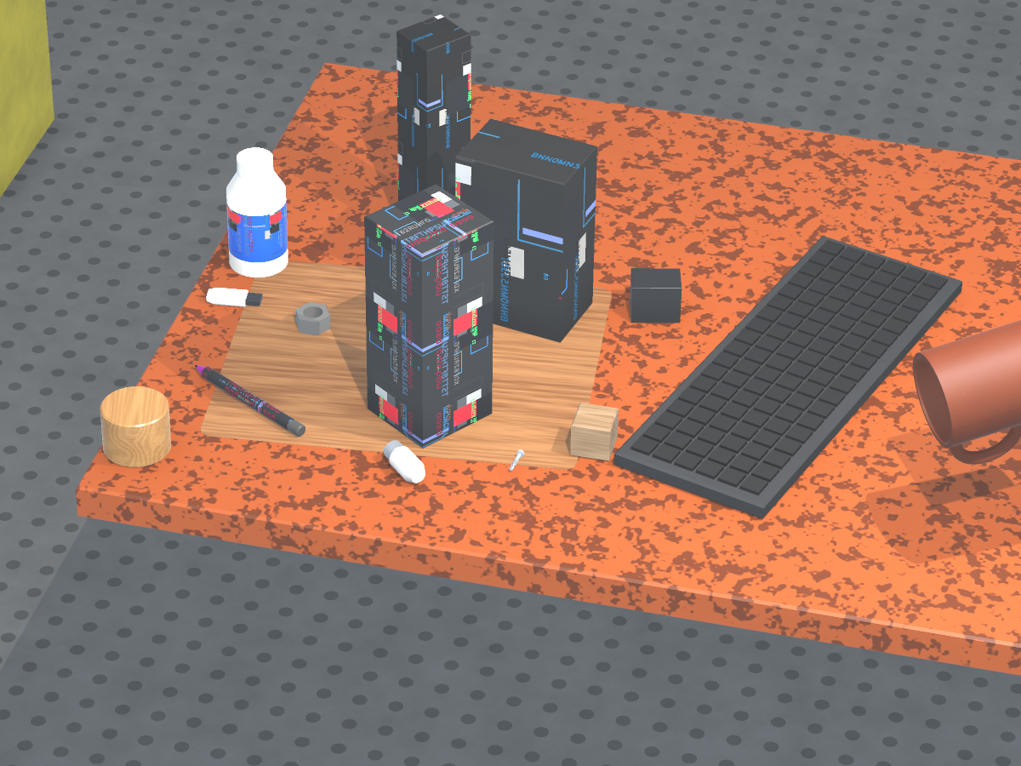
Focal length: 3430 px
lens-to-point (x=873, y=377) distance ... 2.73 m.
the plug at (x=404, y=461) depth estimate ... 2.63 m.
lens-to-box at (x=429, y=315) distance ... 2.60 m.
point (x=506, y=239) depth from viewpoint ... 2.75 m.
farther item, the pen at (x=252, y=400) vs point (x=486, y=77) ... Point (x=486, y=77).
point (x=538, y=556) camera distance ... 2.57 m.
